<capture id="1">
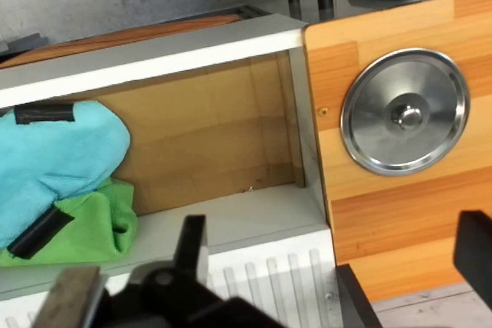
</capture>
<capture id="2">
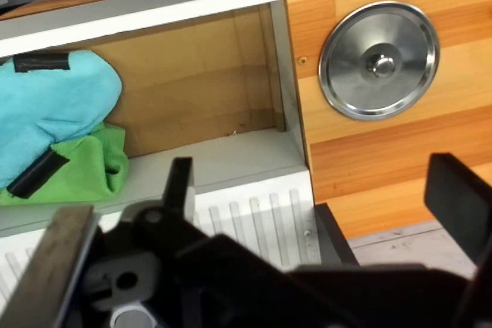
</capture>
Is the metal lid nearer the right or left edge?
right
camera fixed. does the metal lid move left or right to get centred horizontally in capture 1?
left
